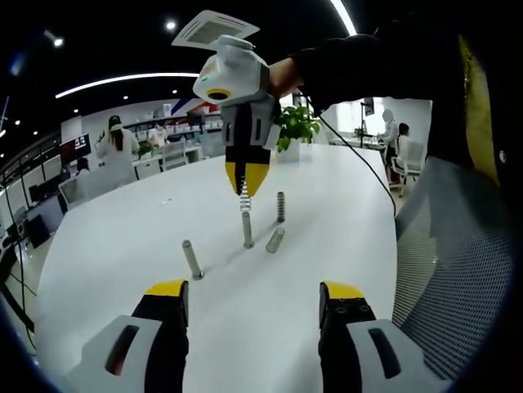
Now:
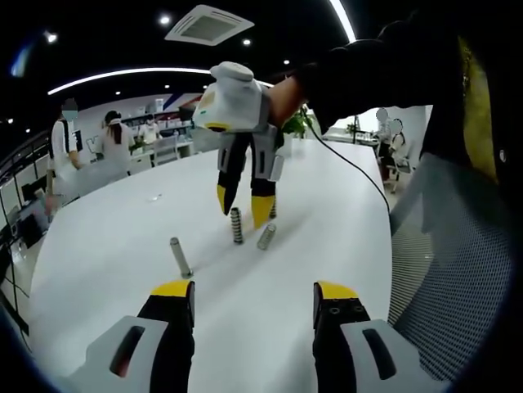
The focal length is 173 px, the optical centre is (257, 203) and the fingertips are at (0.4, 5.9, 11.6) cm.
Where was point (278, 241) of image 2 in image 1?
[286, 244]
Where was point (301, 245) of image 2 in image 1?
[309, 248]
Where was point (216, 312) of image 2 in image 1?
[223, 315]
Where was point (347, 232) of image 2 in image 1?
[354, 235]
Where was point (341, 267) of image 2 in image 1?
[347, 268]
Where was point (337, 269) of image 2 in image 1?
[342, 270]
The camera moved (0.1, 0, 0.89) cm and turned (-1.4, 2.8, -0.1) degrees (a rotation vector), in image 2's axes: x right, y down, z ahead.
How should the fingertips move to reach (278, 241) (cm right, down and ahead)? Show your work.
In image 1: (286, 244)
Lens distortion: small
Without the rotation = (286, 244) rotated by (1.4, -2.8, 0.1) degrees = (277, 239)
Parallax in y = 239 - 241 = -2 px, too small to triangulate
Estimated depth ≈ 26.5 cm
Right of the camera ≈ 3.2 cm
Down from the camera ≈ 6.0 cm
Offset = (right, down, depth) - fingertips = (3.2, 6.0, 26.5) - (0.4, 5.9, 11.6) = (2.8, 0.1, 14.9) cm
If I closed now, would that point be between the fingertips? no
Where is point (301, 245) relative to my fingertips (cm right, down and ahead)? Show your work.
In image 1: (309, 248)
Lens distortion: small
Without the rotation = (309, 248) rotated by (1.4, -2.8, 0.1) degrees = (300, 243)
Parallax in y = 243 - 245 = -2 px, too small to triangulate
Estimated depth ≈ 25.3 cm
Right of the camera ≈ 6.8 cm
Down from the camera ≈ 6.4 cm
Offset = (right, down, depth) - fingertips = (6.8, 6.4, 25.3) - (0.4, 5.9, 11.6) = (6.4, 0.5, 13.7) cm
If I closed now, would that point be between the fingertips? no
